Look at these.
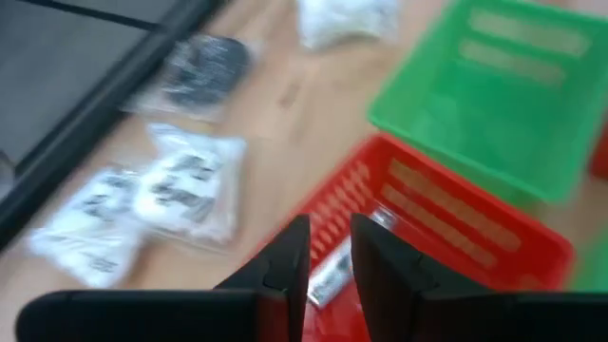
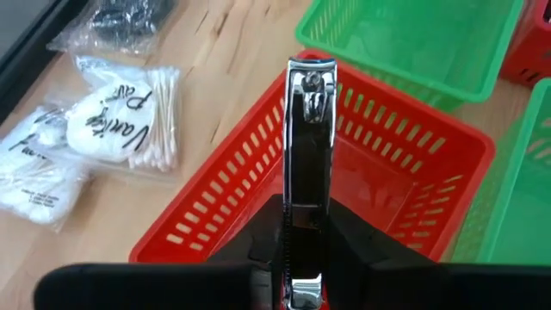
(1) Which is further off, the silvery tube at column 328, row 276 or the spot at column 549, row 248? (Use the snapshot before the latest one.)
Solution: The silvery tube at column 328, row 276.
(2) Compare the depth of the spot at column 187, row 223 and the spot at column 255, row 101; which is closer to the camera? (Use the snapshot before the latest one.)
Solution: The spot at column 187, row 223.
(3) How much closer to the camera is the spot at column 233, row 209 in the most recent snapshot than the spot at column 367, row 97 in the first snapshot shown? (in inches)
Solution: 3.5 inches.
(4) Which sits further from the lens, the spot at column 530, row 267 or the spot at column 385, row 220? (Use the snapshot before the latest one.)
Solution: The spot at column 385, row 220.
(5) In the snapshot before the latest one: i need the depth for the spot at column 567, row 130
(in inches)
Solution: About 7.7 inches.
